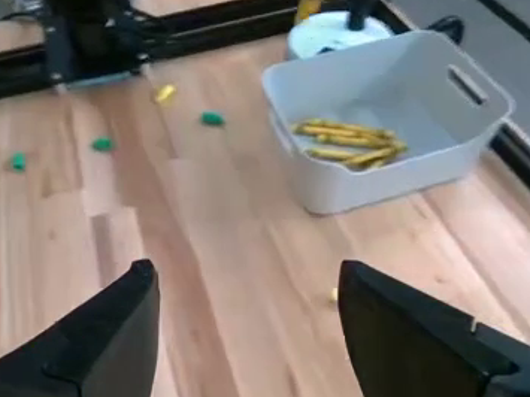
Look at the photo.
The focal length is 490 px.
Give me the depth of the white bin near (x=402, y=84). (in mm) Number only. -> 521
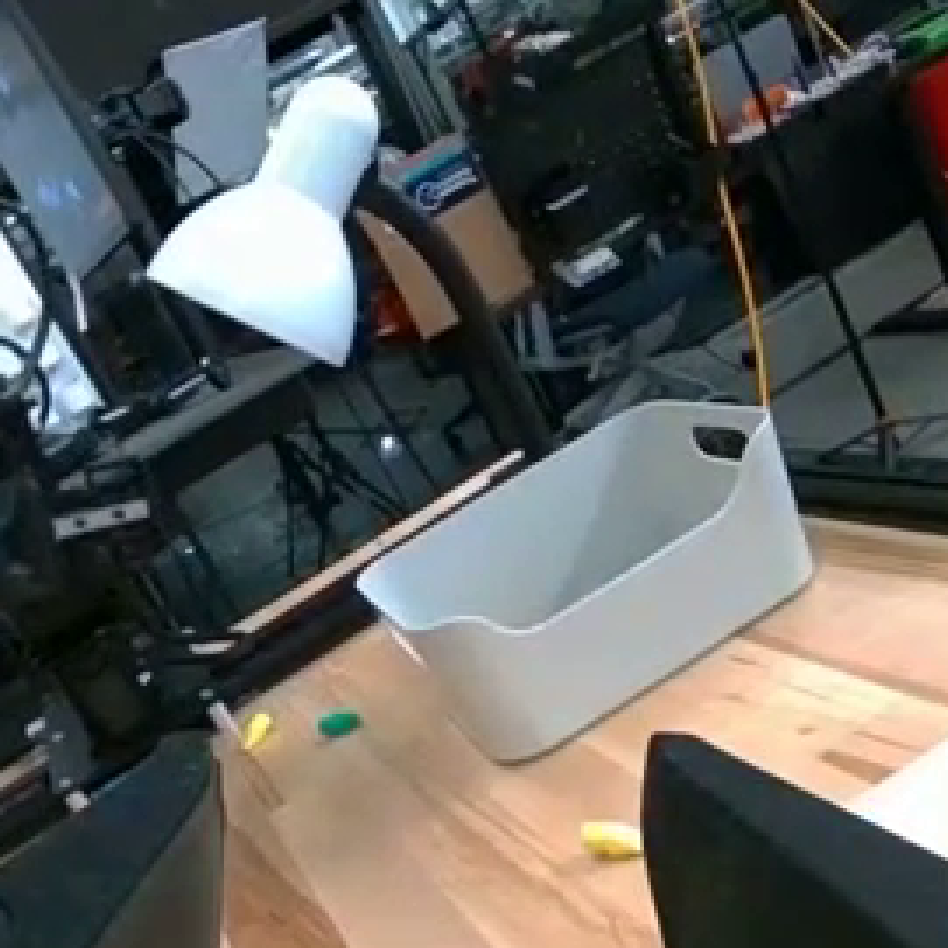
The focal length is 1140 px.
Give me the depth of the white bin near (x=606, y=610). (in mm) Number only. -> 495
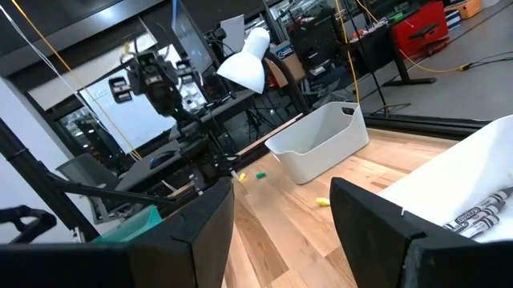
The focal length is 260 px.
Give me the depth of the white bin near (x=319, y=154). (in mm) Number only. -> 495
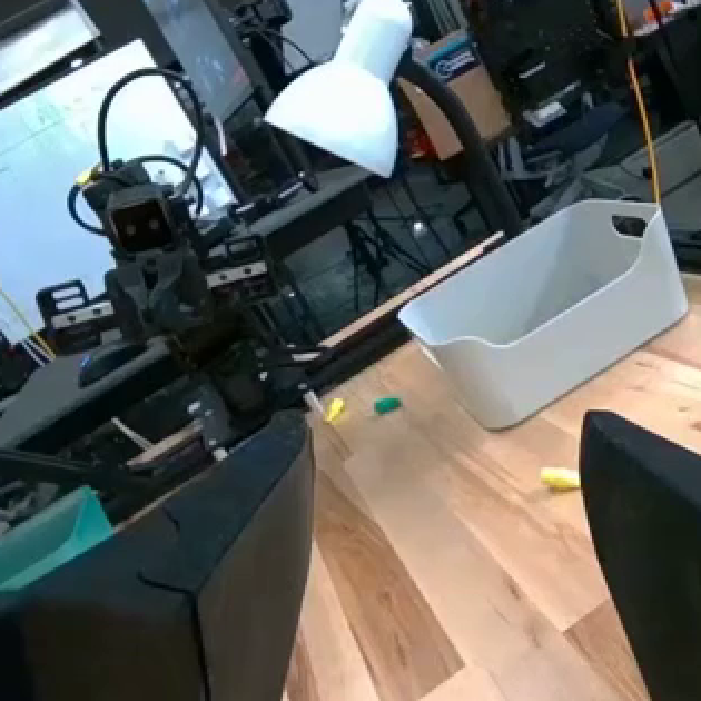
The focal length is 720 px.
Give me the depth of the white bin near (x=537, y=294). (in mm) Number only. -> 630
